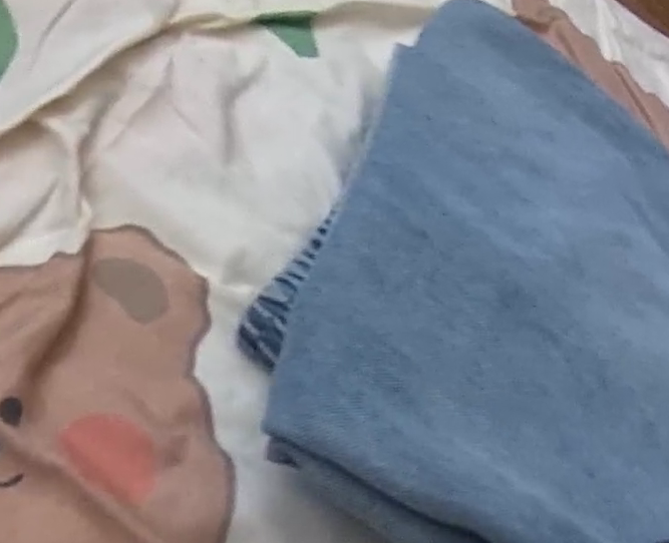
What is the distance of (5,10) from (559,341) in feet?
0.904

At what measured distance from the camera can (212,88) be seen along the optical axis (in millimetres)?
350

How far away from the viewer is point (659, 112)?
1.754 ft

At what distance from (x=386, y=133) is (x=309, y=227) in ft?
0.211

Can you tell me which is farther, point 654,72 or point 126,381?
point 654,72

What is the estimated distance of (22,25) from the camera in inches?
12.16

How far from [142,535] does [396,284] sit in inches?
4.70

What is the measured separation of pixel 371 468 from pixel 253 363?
89 mm

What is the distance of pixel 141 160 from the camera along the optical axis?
12.42 inches

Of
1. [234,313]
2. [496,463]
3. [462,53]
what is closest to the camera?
[496,463]

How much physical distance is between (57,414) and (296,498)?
9.1cm

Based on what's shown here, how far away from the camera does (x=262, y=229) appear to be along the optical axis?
1.064ft

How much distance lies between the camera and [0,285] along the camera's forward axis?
0.261 meters

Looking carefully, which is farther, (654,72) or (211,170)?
(654,72)

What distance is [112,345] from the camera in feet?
0.877

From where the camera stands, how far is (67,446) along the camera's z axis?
0.236m

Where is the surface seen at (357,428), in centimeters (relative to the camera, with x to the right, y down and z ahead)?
(0.7, 4.6, 21.9)

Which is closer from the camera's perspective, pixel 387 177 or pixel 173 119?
pixel 387 177

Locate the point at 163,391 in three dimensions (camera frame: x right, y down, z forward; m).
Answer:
(-0.062, 0.043, 0.265)

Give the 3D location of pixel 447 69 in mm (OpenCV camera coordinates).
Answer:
(55, -95, 337)

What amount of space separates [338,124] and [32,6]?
0.517ft

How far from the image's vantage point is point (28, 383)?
0.787 feet

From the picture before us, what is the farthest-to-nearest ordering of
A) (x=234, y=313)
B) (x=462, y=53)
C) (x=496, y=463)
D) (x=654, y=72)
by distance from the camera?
(x=654, y=72) → (x=462, y=53) → (x=234, y=313) → (x=496, y=463)
